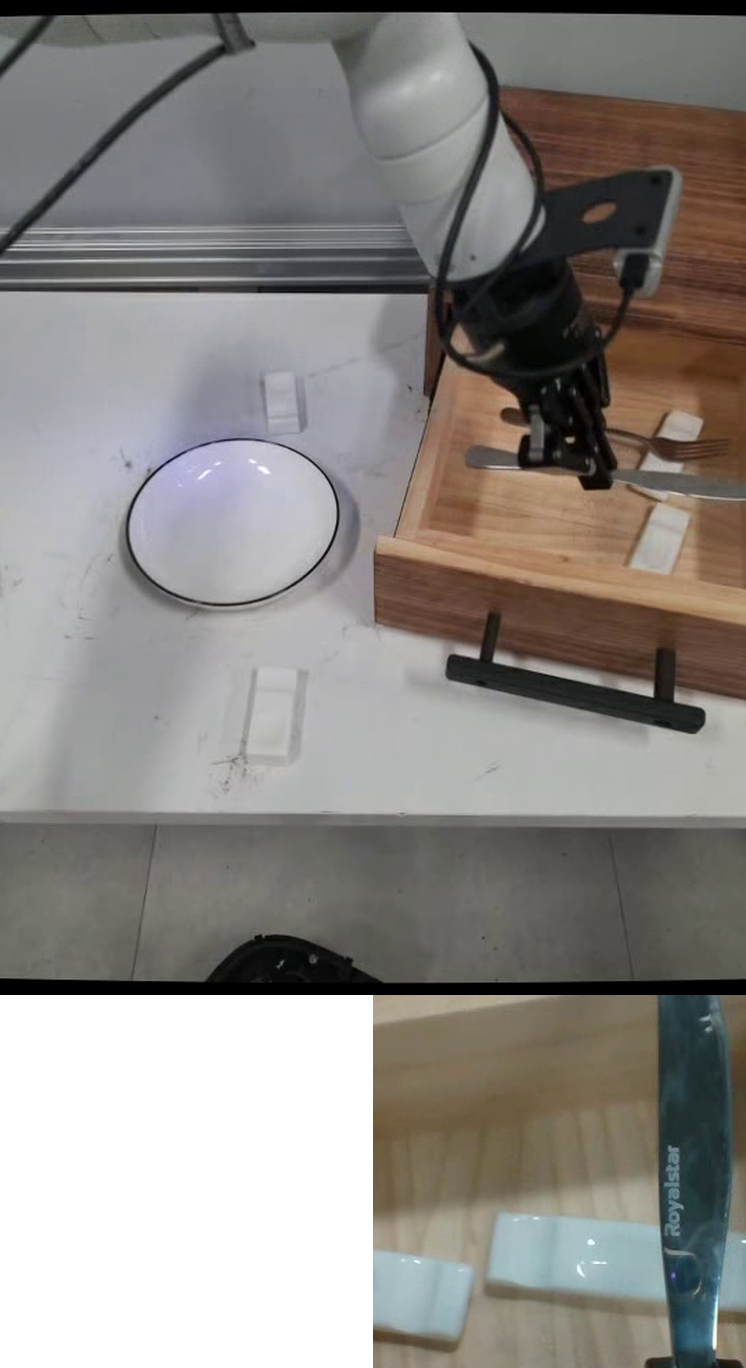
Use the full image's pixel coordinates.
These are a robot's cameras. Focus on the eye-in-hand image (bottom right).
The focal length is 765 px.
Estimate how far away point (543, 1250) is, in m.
0.313
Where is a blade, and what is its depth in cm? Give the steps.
Location: (688, 1188)
Endpoints: (660, 1170), (731, 1170)
Apparent size = 731 - 660 = 71 px
Actual size: about 1.6 cm
Depth = focal length * actual size / apparent size = 765 * 1.6 / 71 = 17.2 cm
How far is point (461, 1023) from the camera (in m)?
0.262
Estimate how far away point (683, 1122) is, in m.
0.170
